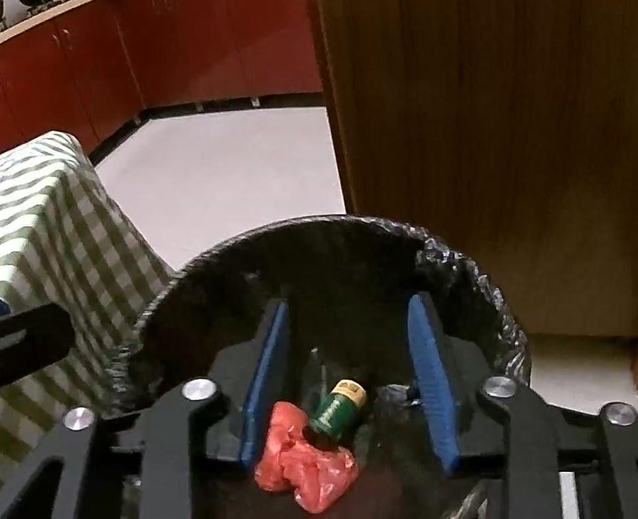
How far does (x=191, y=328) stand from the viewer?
10.35 inches

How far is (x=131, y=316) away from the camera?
388 mm

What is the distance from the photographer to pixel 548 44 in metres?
0.328

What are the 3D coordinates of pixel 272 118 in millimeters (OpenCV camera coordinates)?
(-202, -594, 1675)

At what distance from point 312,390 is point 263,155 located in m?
1.271

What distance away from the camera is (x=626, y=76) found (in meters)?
0.314

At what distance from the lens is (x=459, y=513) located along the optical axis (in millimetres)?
134

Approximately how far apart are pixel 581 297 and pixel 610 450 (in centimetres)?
61.7

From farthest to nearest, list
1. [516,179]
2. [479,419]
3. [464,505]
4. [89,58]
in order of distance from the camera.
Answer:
[89,58] > [516,179] > [464,505] > [479,419]

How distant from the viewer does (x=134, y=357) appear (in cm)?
21.8

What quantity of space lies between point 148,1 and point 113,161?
0.750m

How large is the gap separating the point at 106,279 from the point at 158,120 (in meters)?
1.856

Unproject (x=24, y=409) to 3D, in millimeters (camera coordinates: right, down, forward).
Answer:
(-152, 82, 163)

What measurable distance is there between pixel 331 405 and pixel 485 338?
115 millimetres

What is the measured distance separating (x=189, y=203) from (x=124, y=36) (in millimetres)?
1043

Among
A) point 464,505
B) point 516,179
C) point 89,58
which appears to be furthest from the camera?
point 89,58

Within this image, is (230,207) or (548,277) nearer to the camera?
(548,277)

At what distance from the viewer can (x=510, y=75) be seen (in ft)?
1.206

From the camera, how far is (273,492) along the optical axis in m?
0.227

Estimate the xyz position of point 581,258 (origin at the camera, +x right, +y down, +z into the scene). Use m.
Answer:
(0.372, 0.009, 0.506)

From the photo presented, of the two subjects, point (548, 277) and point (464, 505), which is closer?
point (464, 505)

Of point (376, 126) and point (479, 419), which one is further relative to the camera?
point (376, 126)

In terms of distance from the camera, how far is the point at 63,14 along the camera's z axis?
128.7 cm
